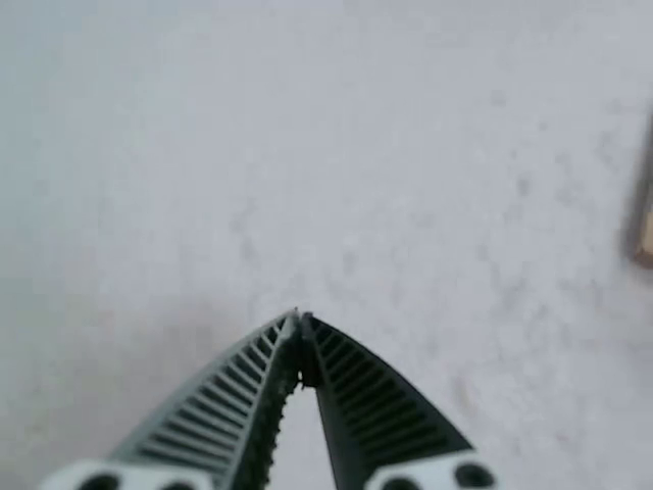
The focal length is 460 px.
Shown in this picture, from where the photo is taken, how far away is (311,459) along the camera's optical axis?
16.3cm

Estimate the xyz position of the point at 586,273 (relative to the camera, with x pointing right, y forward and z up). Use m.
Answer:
(0.106, 0.188, -0.012)

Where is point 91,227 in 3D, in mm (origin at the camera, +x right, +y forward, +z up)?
(-103, 203, 7)

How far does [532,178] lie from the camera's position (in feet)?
0.68

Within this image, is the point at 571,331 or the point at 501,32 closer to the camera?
the point at 571,331

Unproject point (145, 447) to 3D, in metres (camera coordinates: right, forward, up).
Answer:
(-0.032, 0.082, -0.036)

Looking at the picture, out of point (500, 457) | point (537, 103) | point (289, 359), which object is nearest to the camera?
point (289, 359)

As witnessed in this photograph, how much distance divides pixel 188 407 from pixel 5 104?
0.730ft

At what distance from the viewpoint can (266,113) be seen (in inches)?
8.90

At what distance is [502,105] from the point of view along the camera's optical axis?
0.23 metres

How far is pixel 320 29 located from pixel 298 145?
0.08 metres

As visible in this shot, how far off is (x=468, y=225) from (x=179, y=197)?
0.13 m

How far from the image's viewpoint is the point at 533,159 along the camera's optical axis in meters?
0.21

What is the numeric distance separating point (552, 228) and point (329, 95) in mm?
121

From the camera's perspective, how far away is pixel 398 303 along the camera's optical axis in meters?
0.18

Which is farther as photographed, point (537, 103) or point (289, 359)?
point (537, 103)

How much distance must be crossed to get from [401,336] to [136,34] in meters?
0.21

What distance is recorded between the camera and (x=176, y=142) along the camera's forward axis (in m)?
0.22

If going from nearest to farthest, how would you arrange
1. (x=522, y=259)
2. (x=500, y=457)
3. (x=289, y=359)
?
(x=289, y=359), (x=500, y=457), (x=522, y=259)

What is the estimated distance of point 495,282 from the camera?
188mm

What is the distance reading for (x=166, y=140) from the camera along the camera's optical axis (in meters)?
0.22

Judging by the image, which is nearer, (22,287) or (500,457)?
(500,457)

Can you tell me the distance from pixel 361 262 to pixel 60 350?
12.3 cm
